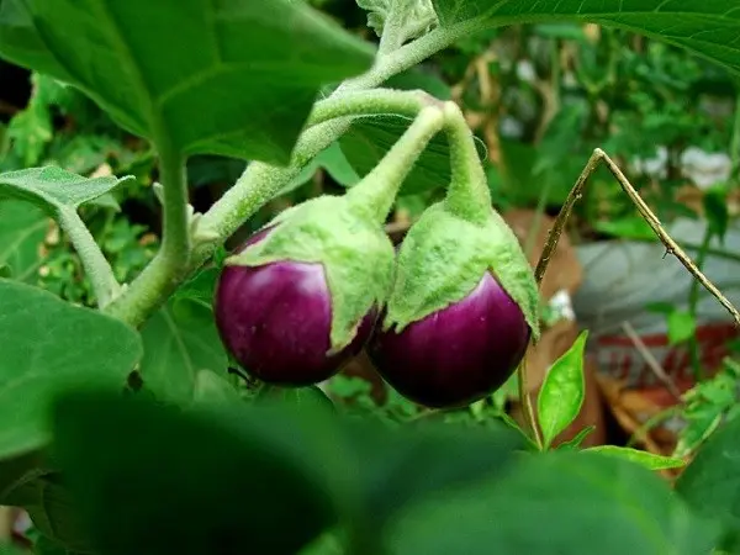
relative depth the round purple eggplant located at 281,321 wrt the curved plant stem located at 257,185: -8.9 centimetres
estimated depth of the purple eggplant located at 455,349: 52.1 centimetres
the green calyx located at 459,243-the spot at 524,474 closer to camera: the spot at 524,474
